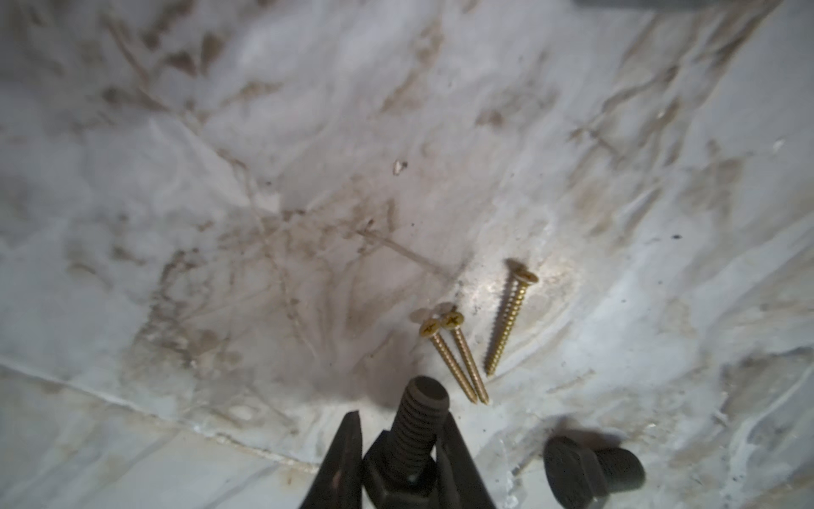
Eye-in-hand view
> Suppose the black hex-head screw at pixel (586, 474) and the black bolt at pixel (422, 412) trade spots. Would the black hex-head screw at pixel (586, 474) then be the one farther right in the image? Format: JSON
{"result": "no"}
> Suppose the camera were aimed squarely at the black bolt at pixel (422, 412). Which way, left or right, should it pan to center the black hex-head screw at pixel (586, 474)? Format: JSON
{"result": "right"}
